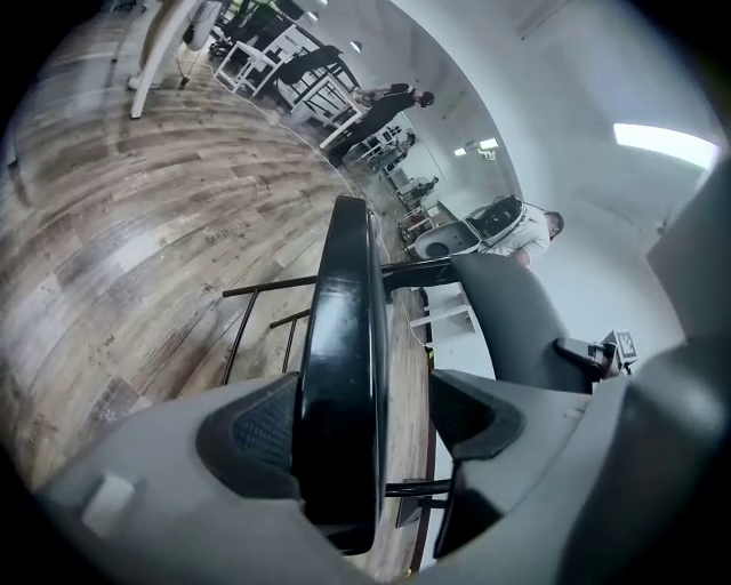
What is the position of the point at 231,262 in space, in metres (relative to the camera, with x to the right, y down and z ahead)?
(-0.588, -0.119, 0.639)

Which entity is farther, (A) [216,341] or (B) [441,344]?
(B) [441,344]

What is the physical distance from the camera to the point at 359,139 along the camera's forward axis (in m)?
1.99

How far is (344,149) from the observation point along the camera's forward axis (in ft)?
6.78

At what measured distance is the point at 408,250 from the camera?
11.511ft

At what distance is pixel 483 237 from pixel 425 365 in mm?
1674

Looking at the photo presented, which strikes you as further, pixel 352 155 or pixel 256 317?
pixel 352 155

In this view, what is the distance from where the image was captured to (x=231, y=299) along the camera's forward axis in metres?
0.59

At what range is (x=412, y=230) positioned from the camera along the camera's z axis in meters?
4.23

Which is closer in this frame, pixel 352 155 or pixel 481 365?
pixel 481 365

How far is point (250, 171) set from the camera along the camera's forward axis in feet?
2.87

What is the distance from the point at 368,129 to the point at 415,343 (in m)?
2.92

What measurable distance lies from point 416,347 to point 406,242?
8.241ft

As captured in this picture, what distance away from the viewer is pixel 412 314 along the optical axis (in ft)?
7.65

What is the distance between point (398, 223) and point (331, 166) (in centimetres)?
232.9

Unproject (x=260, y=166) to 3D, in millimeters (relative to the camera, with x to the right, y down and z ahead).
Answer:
(-744, -880, 961)

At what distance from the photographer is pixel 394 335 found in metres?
1.66
